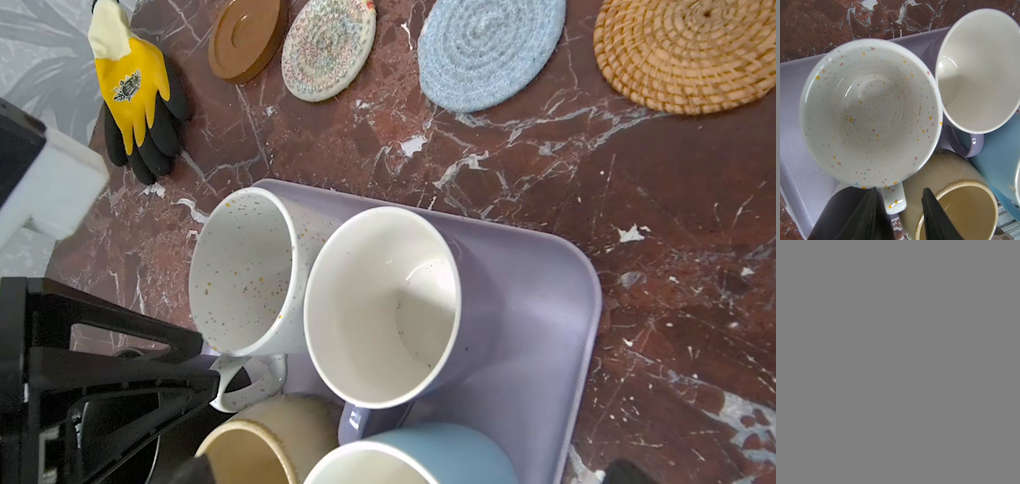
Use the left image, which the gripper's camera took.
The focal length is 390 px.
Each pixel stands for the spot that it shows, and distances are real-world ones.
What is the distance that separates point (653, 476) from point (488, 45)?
25.9 cm

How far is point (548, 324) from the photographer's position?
221 millimetres

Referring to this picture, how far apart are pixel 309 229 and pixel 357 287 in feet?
0.138

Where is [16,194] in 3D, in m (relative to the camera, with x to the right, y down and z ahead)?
(-0.121, -0.014, 0.133)

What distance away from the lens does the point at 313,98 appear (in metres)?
0.354

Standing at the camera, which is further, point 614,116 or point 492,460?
point 614,116

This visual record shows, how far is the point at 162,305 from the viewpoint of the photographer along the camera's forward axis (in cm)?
42.6

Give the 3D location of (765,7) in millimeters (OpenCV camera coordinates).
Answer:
(192, -112, 196)

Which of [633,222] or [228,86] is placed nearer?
[633,222]

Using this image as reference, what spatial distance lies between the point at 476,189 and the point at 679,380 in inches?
5.89

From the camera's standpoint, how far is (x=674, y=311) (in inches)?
7.66

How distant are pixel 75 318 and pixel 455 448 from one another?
0.187 metres

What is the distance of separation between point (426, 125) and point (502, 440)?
206 millimetres

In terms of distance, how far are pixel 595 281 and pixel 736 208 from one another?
7.4cm

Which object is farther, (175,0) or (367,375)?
(175,0)

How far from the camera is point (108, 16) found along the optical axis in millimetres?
518

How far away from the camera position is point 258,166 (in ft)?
1.269

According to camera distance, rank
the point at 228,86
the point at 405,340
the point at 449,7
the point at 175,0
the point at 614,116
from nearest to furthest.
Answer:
the point at 614,116 < the point at 405,340 < the point at 449,7 < the point at 228,86 < the point at 175,0

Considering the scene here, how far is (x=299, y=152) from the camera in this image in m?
0.363

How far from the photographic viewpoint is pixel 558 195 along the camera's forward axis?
236 mm

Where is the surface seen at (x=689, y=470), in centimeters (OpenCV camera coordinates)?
(14.4, 10.2, 17.9)

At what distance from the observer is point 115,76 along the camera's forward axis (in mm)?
507

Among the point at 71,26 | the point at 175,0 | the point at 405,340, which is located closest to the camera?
the point at 405,340
